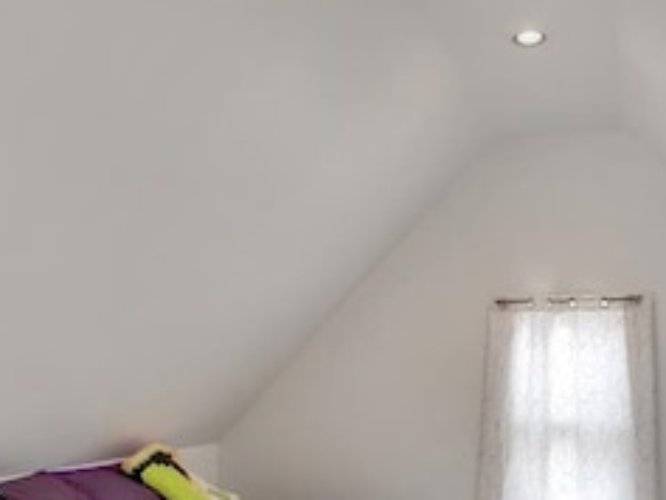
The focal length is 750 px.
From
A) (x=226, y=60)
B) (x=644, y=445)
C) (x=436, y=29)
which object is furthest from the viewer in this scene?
(x=644, y=445)

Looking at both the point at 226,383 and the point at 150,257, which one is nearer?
the point at 150,257

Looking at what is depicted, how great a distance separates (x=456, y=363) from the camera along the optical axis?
4.40m

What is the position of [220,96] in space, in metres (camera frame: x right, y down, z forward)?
(-0.34, -0.48, 2.74)

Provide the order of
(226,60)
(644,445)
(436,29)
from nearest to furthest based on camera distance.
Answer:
(226,60) < (436,29) < (644,445)

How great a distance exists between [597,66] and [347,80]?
3.89 feet

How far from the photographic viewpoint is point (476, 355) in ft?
14.3

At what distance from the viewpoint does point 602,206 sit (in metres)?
4.20

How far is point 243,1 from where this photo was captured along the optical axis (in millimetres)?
2507

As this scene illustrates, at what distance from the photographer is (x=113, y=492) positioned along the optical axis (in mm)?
3605

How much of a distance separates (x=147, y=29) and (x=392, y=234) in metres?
2.42

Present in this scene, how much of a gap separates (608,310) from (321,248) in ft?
5.30

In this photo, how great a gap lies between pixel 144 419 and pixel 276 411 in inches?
39.8

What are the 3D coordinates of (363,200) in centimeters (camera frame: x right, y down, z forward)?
(19, -23, 399)

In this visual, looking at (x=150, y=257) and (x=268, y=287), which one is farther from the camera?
(x=268, y=287)

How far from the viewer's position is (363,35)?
9.74 feet

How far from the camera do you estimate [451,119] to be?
3.93 meters

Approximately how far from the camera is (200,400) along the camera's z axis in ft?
14.3

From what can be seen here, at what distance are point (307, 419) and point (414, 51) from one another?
2.45 meters

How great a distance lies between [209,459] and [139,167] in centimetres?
272

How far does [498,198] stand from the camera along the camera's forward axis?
14.7ft

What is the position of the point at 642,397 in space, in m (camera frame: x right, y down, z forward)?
(1.69, 0.79, 3.83)

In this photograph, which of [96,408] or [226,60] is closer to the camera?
[226,60]
